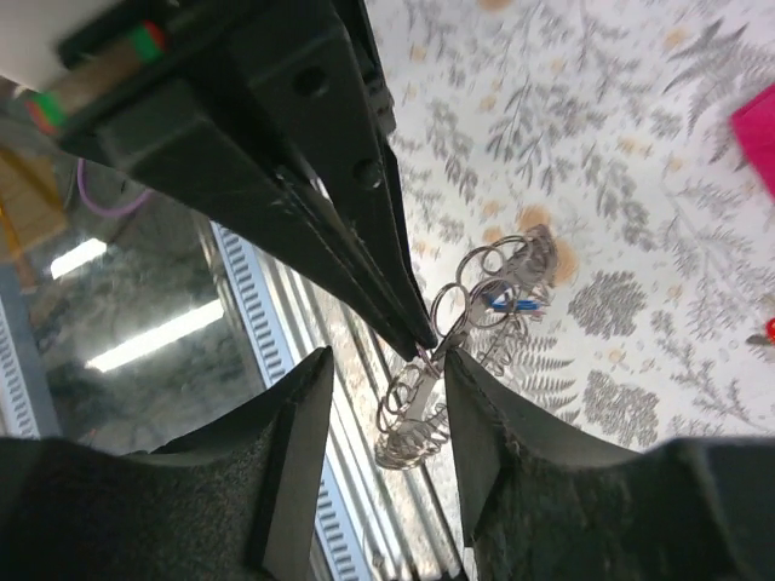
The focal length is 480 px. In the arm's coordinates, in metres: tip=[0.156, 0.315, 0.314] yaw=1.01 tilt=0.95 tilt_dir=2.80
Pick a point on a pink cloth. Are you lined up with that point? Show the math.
Pink cloth: pixel (752, 120)
Where the gripper would land if lowered straight down: (406, 350)
Gap right in the picture ≈ 0.206 m
Gap up in the picture ≈ 0.160 m
Picture right, in the arm's axes = (cos(yaw), sin(yaw)) = (cos(1.01), sin(1.01)) = (0.532, 0.847)
Picture up, in the arm's axes = (-sin(yaw), cos(yaw)) = (-0.847, 0.532)
Move = gap right × picture right + gap up × picture up = 0.206 × (0.532, 0.847) + 0.160 × (-0.847, 0.532) = (-0.026, 0.260) m
Target = tip + move = (0.156, 0.315) + (-0.026, 0.260) = (0.130, 0.575) m
Distance to move = √((-0.026)² + 0.260²) = 0.261 m
Lined up (within 0.02 m)? 0.261 ≥ 0.02, so no
